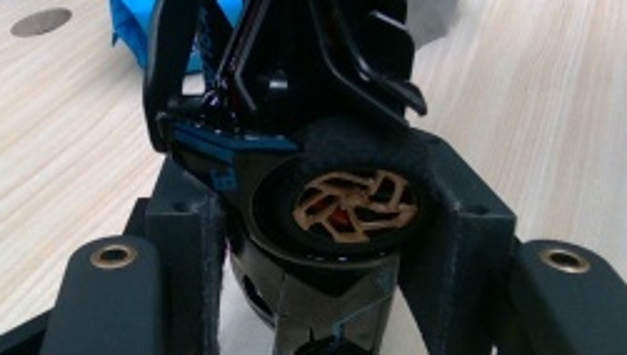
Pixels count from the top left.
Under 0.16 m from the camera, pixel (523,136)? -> No
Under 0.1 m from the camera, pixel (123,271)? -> Yes
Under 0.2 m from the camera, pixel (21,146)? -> No
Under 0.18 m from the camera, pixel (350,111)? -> Yes
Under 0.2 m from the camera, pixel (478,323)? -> Yes
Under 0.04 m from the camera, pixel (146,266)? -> No
